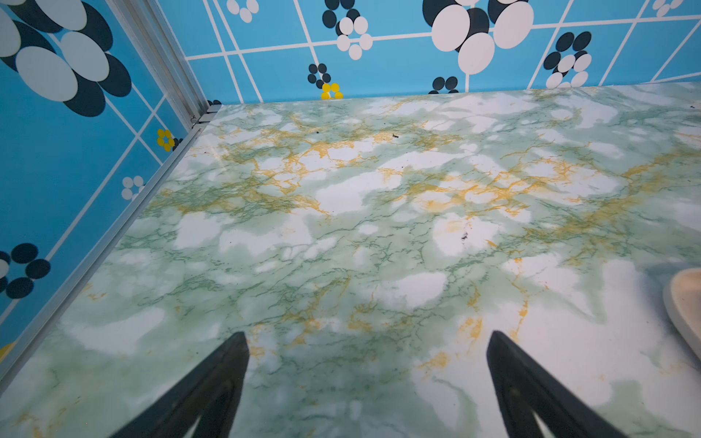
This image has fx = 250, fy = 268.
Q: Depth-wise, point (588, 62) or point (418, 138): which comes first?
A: point (418, 138)
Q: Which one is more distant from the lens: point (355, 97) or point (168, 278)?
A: point (355, 97)
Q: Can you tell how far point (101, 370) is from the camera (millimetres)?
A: 163 millimetres
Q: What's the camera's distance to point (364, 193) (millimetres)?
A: 254 millimetres
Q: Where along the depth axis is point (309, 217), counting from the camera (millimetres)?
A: 238 millimetres
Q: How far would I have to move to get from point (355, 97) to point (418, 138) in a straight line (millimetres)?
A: 173 millimetres
